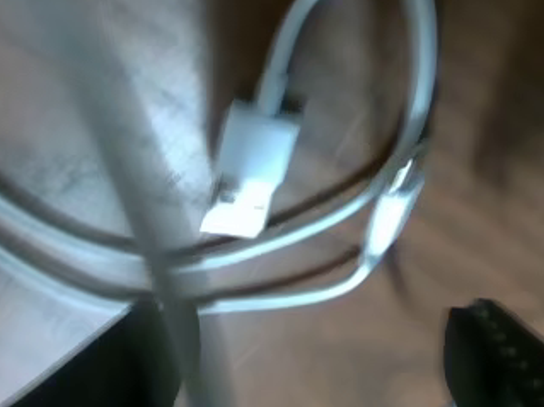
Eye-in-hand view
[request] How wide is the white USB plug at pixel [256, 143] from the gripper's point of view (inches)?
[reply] 0.5 in
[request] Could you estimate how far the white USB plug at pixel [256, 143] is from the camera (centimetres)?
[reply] 10.7 cm
